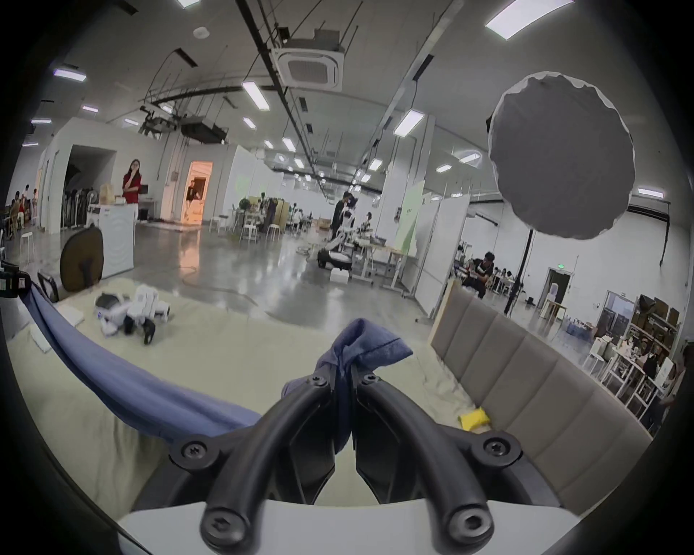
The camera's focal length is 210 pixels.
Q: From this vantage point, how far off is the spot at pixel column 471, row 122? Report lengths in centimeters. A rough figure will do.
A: It's about 386cm away.
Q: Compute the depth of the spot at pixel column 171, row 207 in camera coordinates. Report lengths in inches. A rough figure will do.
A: 202in, roughly.
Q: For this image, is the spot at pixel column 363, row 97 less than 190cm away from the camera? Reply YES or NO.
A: NO
